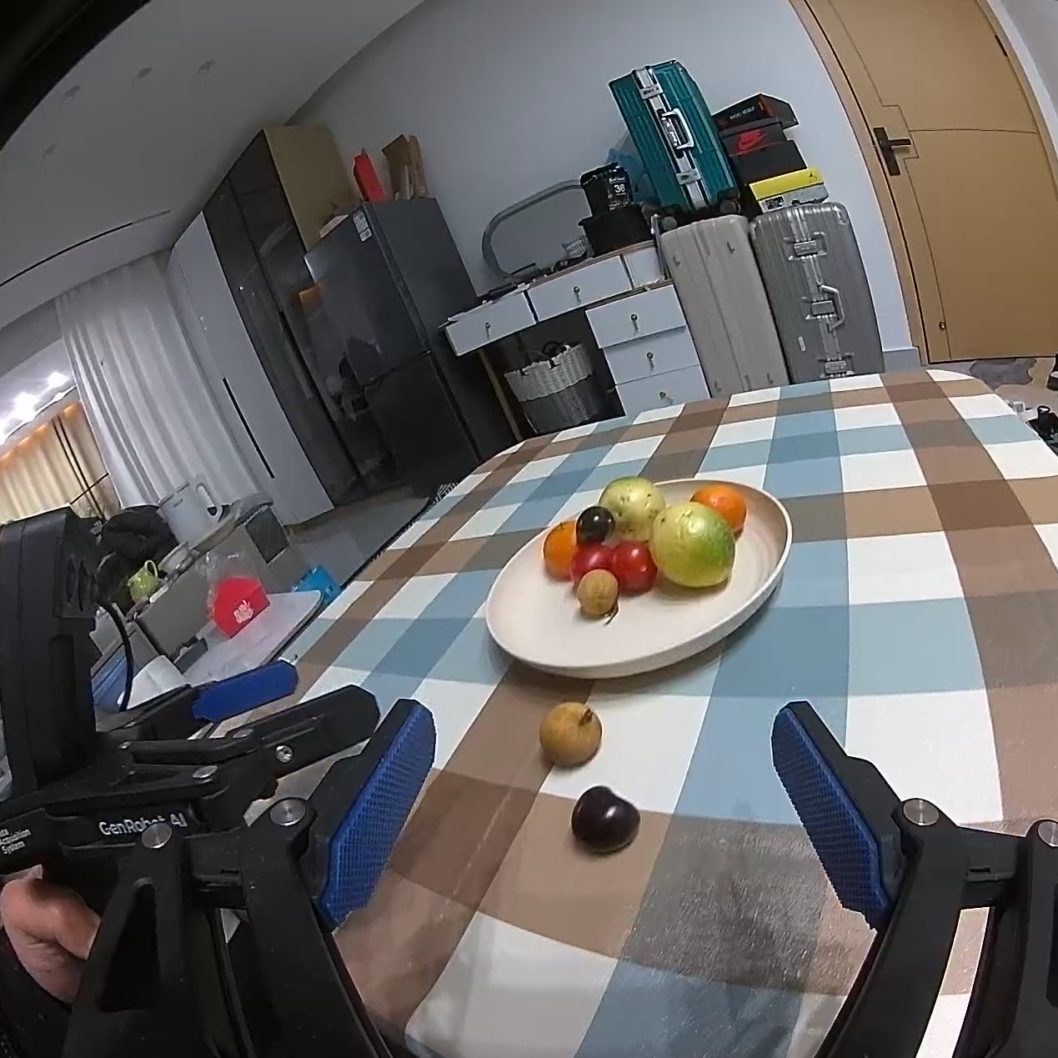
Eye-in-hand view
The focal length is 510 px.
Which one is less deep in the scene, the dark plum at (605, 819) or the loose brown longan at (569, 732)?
The dark plum
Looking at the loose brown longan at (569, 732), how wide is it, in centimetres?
2.9 cm
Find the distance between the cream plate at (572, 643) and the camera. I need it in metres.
0.304 m
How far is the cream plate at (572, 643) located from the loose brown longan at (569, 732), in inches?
3.6 in
